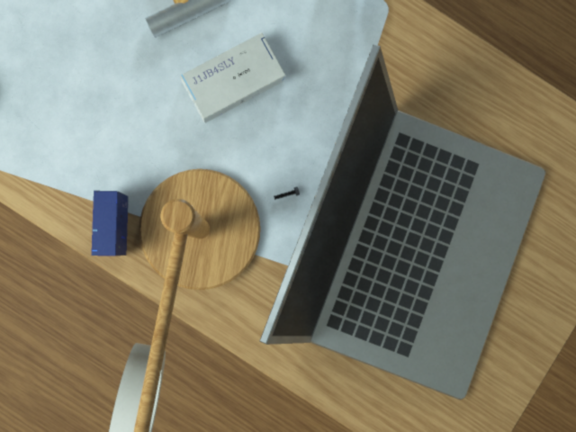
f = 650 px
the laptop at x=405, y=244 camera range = 828 mm
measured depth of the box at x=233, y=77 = 800 mm
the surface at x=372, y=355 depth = 818 mm
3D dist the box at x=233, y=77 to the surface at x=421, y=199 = 283 mm
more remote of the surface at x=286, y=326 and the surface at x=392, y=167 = the surface at x=392, y=167
